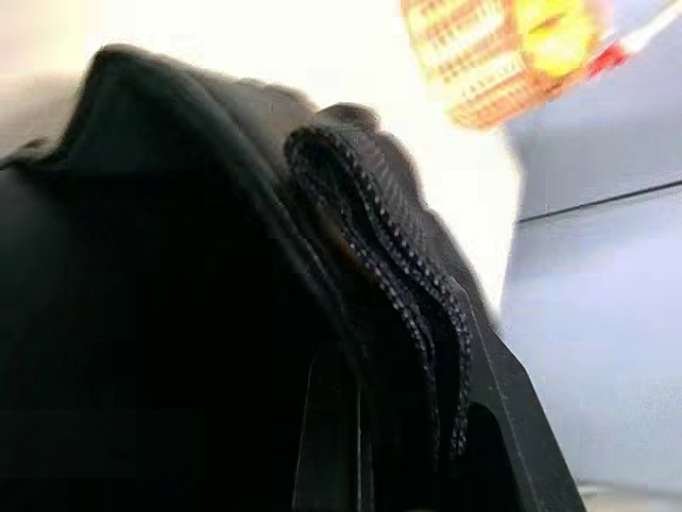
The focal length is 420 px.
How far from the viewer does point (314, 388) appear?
6.5 cm

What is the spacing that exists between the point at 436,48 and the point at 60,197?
376 millimetres

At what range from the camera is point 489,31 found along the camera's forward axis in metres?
0.38

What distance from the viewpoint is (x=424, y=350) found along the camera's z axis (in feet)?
0.20

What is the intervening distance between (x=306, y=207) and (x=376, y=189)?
11 mm

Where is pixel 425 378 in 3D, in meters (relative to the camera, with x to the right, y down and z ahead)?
(0.013, 0.018, 0.061)

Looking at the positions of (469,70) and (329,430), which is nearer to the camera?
(329,430)

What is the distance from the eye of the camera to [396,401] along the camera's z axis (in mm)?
62

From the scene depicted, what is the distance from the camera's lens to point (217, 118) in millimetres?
73

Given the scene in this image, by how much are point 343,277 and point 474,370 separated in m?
0.02

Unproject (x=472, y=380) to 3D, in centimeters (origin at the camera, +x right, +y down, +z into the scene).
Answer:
(2.0, 1.8, 6.0)

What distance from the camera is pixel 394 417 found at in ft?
0.20

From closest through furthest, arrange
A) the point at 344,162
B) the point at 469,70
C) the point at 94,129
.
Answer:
the point at 344,162 → the point at 94,129 → the point at 469,70

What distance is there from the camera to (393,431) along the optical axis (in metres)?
0.06

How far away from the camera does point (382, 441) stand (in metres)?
0.06

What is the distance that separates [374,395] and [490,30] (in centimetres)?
40.6

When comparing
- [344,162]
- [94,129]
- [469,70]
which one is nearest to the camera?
[344,162]

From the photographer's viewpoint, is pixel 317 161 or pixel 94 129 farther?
pixel 94 129

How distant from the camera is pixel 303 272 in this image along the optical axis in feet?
0.20

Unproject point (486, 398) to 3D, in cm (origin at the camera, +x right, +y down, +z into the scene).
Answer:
(2.1, 2.0, 5.9)

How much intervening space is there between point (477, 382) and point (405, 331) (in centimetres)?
1.3

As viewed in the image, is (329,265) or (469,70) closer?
(329,265)
